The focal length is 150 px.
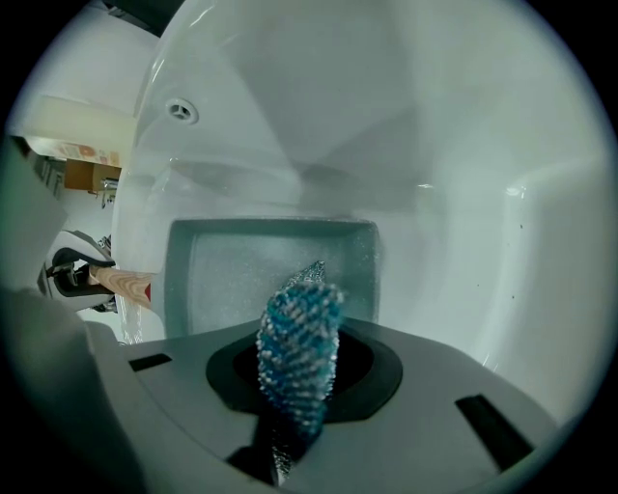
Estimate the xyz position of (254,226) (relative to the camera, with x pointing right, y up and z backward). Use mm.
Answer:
(-50, 17, -128)

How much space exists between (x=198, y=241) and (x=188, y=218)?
0.112 ft

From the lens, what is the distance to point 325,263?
136mm

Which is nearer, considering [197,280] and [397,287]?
[397,287]

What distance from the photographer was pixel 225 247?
14.4cm

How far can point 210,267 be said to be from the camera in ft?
0.462

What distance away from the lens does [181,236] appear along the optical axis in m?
0.130

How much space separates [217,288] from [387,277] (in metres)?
0.166

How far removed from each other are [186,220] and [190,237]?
28mm

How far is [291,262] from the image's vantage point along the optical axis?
139 mm

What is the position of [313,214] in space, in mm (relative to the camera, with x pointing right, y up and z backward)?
(4, 28, -135)

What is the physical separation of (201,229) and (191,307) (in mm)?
91

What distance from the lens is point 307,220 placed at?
11.6 centimetres

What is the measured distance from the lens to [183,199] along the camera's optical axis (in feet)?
0.486

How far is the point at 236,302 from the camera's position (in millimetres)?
134

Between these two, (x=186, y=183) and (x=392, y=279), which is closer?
(x=392, y=279)

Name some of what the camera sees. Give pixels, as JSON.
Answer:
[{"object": "blue-and-silver mesh scrubber", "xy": [299, 342]}]
